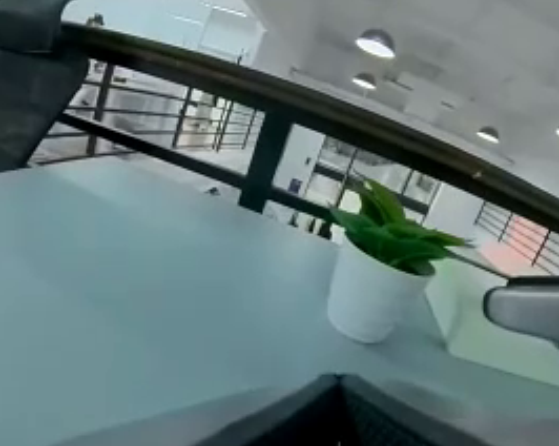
Of pixel <242, 36> and pixel <499, 131>, the one nearer the lens is pixel <242, 36>.
Between pixel <70, 274> and pixel <465, 177>, the nearer to the camera turns out to be pixel <70, 274>.
The depth of pixel <427, 276> is 0.283 m.
From the lens, pixel <274, 253> is about 0.464 m away.
In camera coordinates, pixel <469, 274> has a depth of 0.488 m.
A straight line from pixel <427, 276> to pixel <70, 274> would be 0.338 m long.
